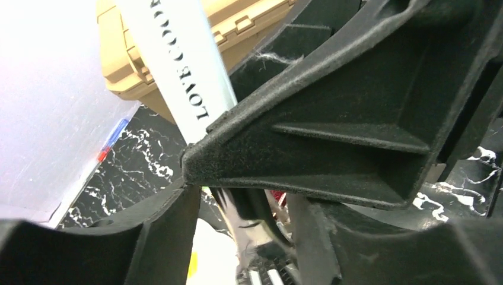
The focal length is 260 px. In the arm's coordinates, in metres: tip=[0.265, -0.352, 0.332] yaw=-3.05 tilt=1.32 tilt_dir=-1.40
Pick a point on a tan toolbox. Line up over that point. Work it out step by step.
Tan toolbox: pixel (243, 19)
Spot straight below the gripper: (242, 175)
Offset right in the picture ≈ -0.042 m
Offset up in the picture ≈ 0.291 m
Picture right, in the arm's axes = (cos(yaw), sin(yaw)) = (cos(-3.05), sin(-3.05)) = (-0.996, -0.091)
Picture up, in the arm's axes = (-sin(yaw), cos(yaw)) = (0.091, -0.996)
Move = offset right × picture right + offset up × picture up = -0.042 × (-0.996, -0.091) + 0.291 × (0.091, -0.996) = (0.068, -0.286) m
Goal = tip + move = (0.265, -0.352) + (0.068, -0.286) = (0.333, -0.638) m
Distance to move = √(0.068² + (-0.286)²) = 0.294 m
Lined up to begin with (within 0.02 m)? 0.294 ≥ 0.02, so no
